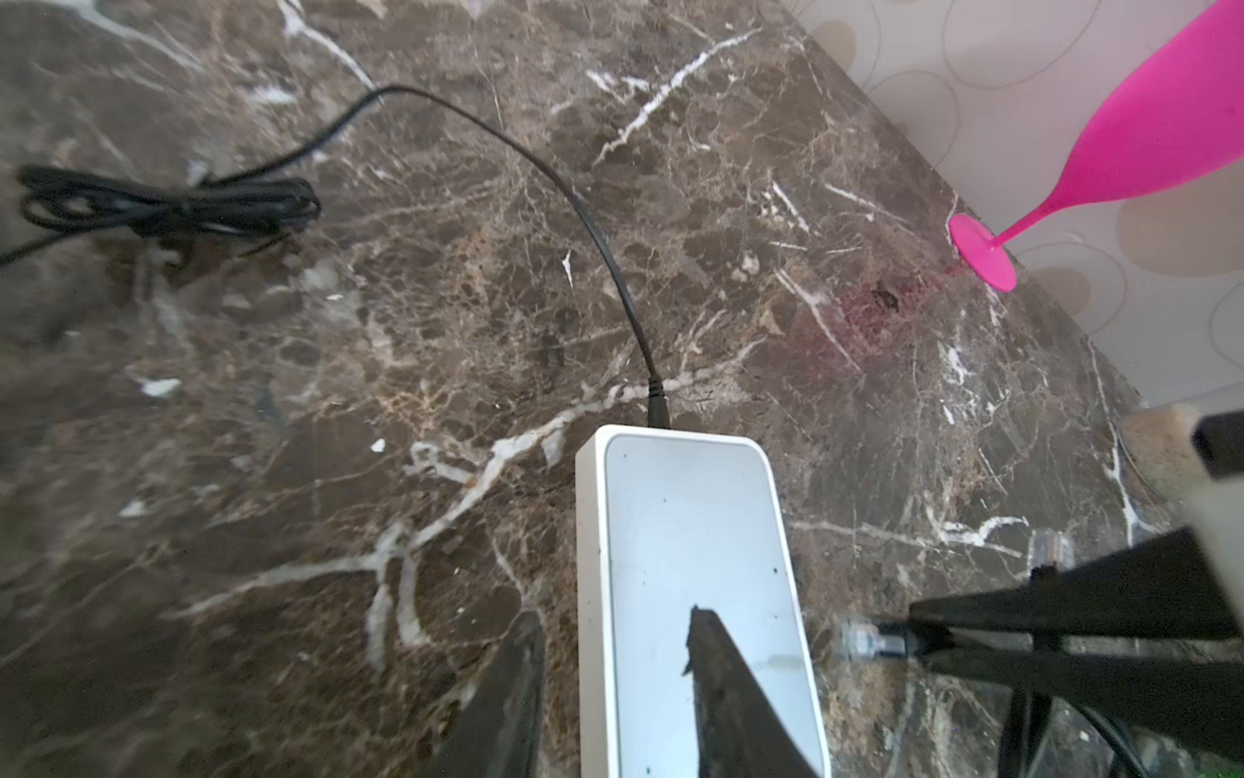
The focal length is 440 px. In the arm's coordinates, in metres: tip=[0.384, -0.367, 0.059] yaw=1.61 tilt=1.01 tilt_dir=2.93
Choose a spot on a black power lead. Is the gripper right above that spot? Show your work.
Black power lead: at (265, 212)
Going straight down, the gripper lands at: (564, 642)
Error right in the image ≈ -0.107 m
Error up in the image ≈ 0.115 m
Image right, in the arm's axes = (cos(yaw), sin(yaw)) = (cos(1.61), sin(1.61)) = (-0.039, 0.999)
Image up, in the arm's axes = (-sin(yaw), cos(yaw)) = (-0.999, -0.039)
Move = error right × image right + error up × image up = -0.107 × (-0.039, 0.999) + 0.115 × (-0.999, -0.039) = (-0.111, -0.111) m
Goal = tip + move = (0.384, -0.367) + (-0.111, -0.111) = (0.273, -0.478) m
Length of the move = √((-0.111)² + (-0.111)²) = 0.157 m
Lined up (within 0.02 m)? 0.157 ≥ 0.02, so no
